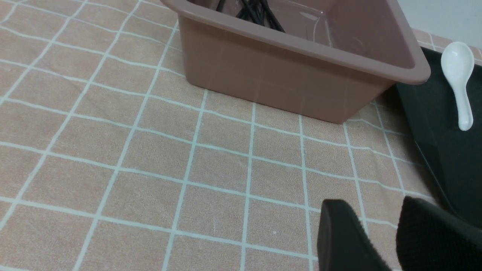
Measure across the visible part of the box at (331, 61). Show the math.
Actual span: about 19.3 cm
Edge pixels: (183, 61), (427, 61)
Apparent span = 427 - 183 = 244 px
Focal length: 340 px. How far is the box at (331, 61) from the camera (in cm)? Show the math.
Distance from the camera = focal length * actual span / apparent span = 340 * 19.3 / 244 = 26.9 cm
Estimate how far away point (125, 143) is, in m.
0.24
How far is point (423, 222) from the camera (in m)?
0.10
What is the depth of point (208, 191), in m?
0.24
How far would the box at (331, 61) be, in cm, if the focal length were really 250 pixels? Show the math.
Distance from the camera = focal length * actual span / apparent span = 250 * 19.3 / 244 = 19.8 cm
